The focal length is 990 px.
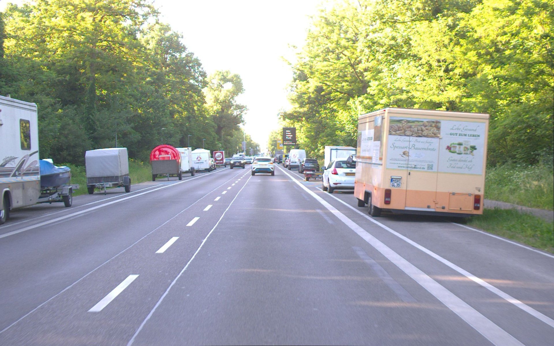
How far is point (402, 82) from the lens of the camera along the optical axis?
61659mm

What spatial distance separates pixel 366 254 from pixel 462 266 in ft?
6.11

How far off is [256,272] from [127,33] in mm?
62865

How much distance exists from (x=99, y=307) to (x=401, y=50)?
56162 millimetres

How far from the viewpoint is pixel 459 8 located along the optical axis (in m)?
60.2

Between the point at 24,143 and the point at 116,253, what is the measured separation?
10433 mm

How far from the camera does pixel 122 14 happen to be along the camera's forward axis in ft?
243

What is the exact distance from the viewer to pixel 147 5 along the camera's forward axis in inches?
2885

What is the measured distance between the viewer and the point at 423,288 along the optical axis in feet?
38.0

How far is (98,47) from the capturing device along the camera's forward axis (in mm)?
73079

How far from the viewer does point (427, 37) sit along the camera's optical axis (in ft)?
190

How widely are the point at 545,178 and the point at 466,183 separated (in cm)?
1179

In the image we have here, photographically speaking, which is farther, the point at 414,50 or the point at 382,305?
the point at 414,50

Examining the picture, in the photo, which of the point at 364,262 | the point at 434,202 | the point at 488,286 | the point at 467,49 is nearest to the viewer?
the point at 488,286

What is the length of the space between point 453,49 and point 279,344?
52859 mm

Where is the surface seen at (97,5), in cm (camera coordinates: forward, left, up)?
(7126, 1276, 1172)

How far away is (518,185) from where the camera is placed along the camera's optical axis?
35.1 meters

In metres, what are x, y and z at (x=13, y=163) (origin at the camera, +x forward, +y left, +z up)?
(23.72, 6.28, 0.14)

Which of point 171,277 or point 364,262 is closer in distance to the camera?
point 171,277

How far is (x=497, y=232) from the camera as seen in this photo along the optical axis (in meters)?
20.3

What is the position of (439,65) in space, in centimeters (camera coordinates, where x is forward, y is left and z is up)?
(6074, -1010, 634)

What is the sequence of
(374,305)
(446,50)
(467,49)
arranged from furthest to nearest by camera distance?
1. (446,50)
2. (467,49)
3. (374,305)
